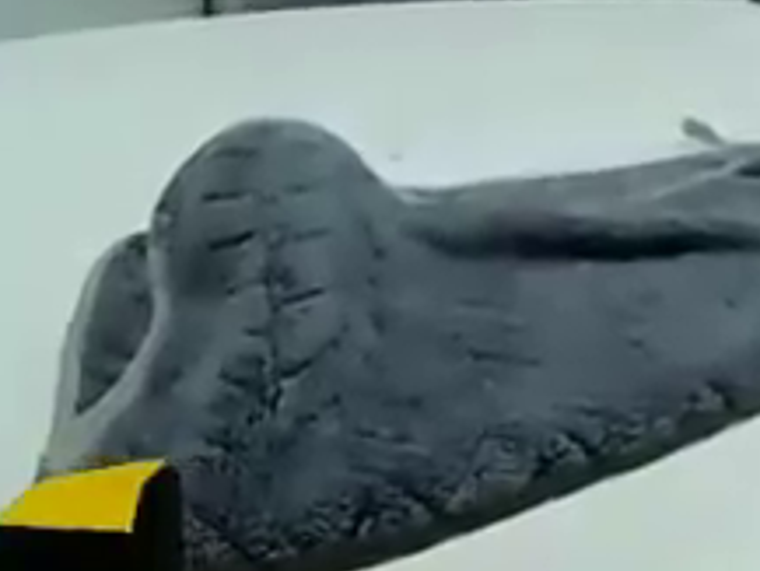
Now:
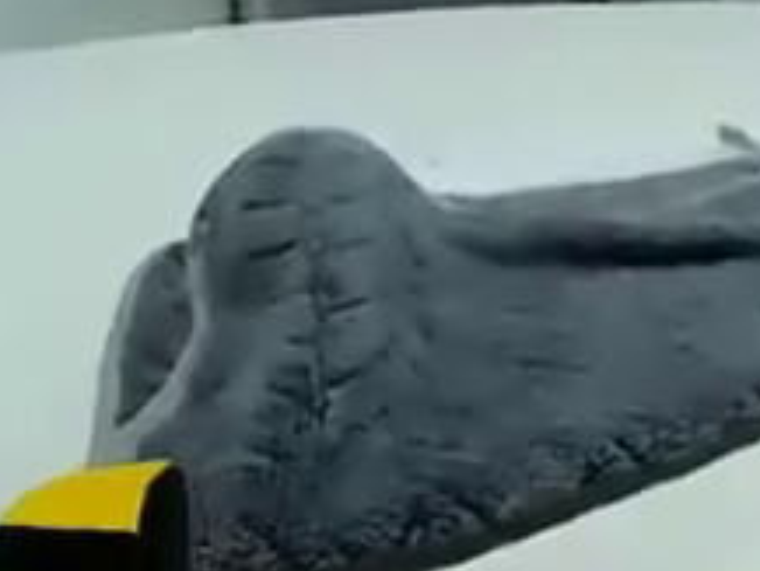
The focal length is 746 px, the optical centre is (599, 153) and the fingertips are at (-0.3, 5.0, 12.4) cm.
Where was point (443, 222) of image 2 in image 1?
[403, 214]
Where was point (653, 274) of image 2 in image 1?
[609, 268]
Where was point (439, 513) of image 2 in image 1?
[389, 504]
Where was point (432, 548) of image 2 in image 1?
[382, 539]
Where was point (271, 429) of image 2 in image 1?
[224, 419]
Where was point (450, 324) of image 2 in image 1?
[405, 316]
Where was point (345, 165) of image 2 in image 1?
[303, 155]
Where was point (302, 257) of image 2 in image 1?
[260, 248]
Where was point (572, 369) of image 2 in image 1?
[524, 362]
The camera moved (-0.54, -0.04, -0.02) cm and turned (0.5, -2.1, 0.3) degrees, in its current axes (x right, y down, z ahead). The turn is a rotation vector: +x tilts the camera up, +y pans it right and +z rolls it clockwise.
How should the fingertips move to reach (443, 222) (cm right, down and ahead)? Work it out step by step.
Match in image 1: (403, 214)
Lens distortion: too large to triangulate
Estimated depth ≈ 27.8 cm
Right of the camera = (x - centre x) * depth / focal length = (443 - 599) * 27.8 / 746 = -5.8 cm
Down from the camera = (y - centre y) * depth / focal length = (222 - 153) * 27.8 / 746 = 2.6 cm
From the fingertips = (right, down, depth) - fingertips = (-5.8, 2.6, 27.8) - (-0.3, 5.0, 12.4) = (-5.5, -2.4, 15.4) cm
If I closed now, would that point be between the fingertips? no
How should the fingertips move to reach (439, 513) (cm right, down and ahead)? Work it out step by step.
Match in image 1: (389, 504)
Lens distortion: too large to triangulate
Estimated depth ≈ 15.4 cm
Right of the camera ≈ -3.7 cm
Down from the camera ≈ 8.3 cm
From the fingertips = (right, down, depth) - fingertips = (-3.7, 8.3, 15.4) - (-0.3, 5.0, 12.4) = (-3.4, 3.3, 3.0) cm
If I closed now, would that point be between the fingertips? no
